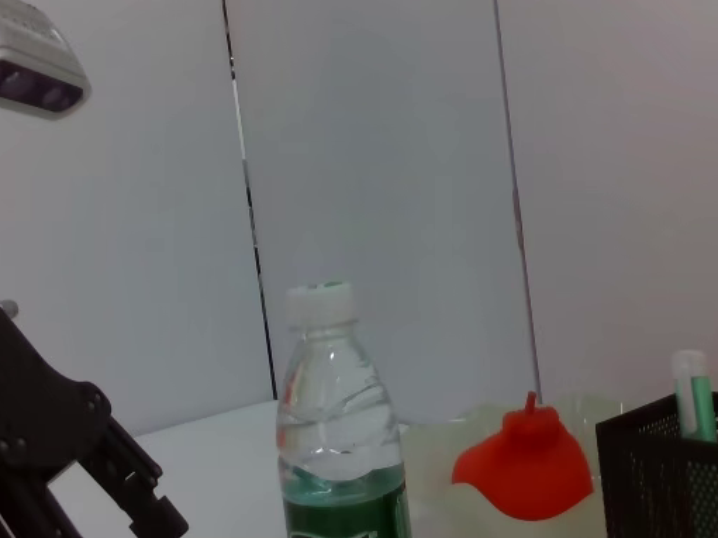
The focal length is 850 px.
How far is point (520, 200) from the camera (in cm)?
68.1
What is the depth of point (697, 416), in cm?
39.1
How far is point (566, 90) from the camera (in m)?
0.631
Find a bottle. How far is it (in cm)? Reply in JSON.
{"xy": [339, 455], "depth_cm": 39.1}
